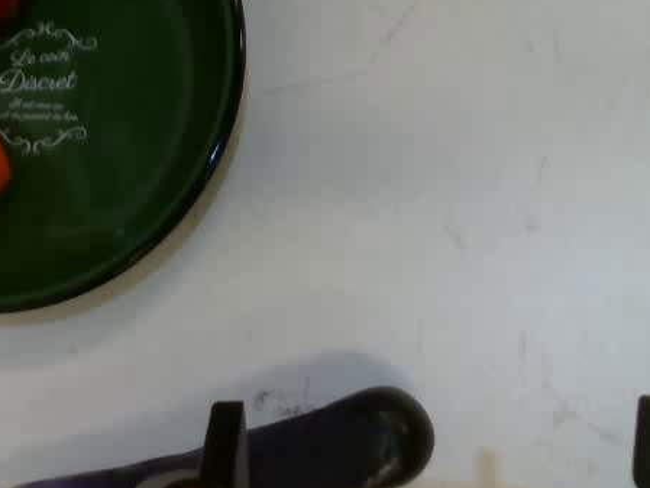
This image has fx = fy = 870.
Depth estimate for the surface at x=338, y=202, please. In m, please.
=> Around 0.389 meters.
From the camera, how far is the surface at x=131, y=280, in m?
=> Looks like 0.397 meters.
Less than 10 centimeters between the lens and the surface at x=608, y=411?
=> No
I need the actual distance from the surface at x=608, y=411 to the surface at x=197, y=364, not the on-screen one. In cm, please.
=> Estimated: 17.3 centimeters.
